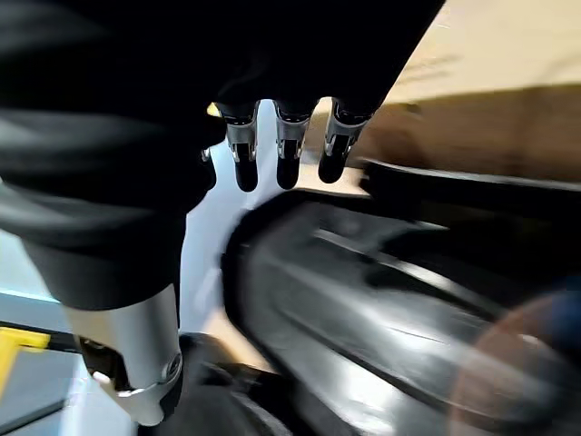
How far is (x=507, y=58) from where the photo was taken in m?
0.110

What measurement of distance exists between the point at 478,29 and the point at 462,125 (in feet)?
0.136

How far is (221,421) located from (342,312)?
0.330ft

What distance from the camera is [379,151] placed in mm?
177

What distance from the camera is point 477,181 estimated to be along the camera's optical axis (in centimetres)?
14.5

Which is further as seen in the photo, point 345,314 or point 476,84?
point 345,314

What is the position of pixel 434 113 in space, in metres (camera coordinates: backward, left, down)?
(-0.132, -0.072, -0.054)

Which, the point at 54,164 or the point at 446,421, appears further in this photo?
the point at 446,421

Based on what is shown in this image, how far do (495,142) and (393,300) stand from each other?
0.085 metres

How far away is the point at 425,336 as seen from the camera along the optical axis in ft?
0.435

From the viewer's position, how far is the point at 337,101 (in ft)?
0.301

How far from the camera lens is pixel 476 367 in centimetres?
11.7

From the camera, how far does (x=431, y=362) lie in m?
0.127

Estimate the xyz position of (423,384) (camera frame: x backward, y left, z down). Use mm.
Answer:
(-126, -64, 67)

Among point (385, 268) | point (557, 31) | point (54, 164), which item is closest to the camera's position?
point (54, 164)

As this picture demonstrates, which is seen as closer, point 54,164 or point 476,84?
point 54,164

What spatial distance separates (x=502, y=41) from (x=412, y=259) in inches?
3.93

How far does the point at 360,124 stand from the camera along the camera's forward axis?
110 millimetres

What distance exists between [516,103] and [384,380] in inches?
5.03

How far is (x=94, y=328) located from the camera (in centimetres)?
6.2

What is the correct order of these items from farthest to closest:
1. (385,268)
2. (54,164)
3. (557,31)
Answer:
(385,268) > (557,31) > (54,164)

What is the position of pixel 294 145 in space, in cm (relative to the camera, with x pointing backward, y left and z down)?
(-13.2, -0.8, -4.0)
